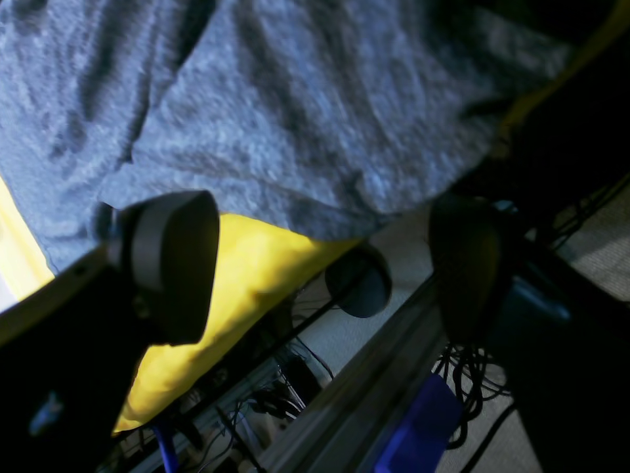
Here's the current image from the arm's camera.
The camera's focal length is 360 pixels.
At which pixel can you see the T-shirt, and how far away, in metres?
(281, 98), 0.114 m
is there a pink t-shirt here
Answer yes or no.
No
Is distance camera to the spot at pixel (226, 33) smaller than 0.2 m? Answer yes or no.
Yes
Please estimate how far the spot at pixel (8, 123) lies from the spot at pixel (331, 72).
Approx. 0.427 m
